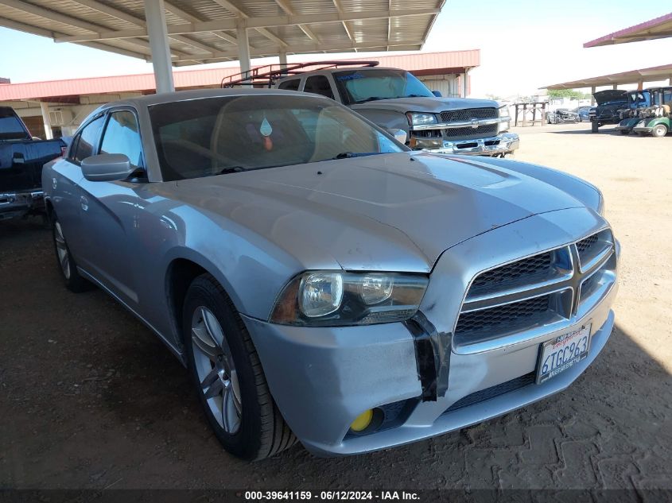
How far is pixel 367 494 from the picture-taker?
2.06 m

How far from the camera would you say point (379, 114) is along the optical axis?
7.83 meters

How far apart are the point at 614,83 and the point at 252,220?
56.8 meters

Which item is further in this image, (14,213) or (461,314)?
(14,213)

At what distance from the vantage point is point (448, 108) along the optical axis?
24.8 ft

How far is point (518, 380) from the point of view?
2027 millimetres

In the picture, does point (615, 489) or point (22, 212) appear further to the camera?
point (22, 212)

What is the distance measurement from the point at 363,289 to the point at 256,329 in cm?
41

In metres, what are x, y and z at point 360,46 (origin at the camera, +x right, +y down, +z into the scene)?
(1.18, -9.83, 25.39)

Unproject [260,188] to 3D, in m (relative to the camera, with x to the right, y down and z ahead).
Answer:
(-0.36, -0.30, 2.51)

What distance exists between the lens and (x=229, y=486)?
2131 mm

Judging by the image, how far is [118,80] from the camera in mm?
31500

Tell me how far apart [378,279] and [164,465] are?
4.29 feet

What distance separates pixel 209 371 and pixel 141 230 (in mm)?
824

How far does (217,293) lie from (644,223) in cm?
543

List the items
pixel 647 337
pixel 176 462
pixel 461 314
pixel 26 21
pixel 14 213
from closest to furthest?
pixel 461 314, pixel 176 462, pixel 647 337, pixel 14 213, pixel 26 21

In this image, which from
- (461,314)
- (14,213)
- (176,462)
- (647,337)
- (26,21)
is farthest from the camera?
(26,21)

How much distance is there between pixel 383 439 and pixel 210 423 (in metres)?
0.99

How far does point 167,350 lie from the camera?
3.47 meters

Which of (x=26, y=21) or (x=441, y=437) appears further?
(x=26, y=21)

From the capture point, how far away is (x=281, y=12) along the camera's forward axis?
17344mm

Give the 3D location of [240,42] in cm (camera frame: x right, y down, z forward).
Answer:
(-333, -729, 1847)

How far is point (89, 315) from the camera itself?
13.7 ft
